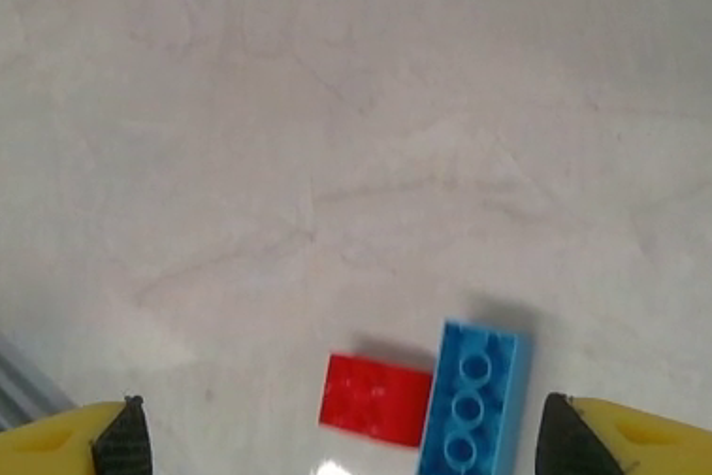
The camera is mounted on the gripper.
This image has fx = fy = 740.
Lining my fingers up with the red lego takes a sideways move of 16 millimeters right.
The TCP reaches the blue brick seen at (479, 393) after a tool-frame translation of 56 millimeters right, 138 millimeters down and 153 millimeters forward.
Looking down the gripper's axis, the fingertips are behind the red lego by 168 millimeters.
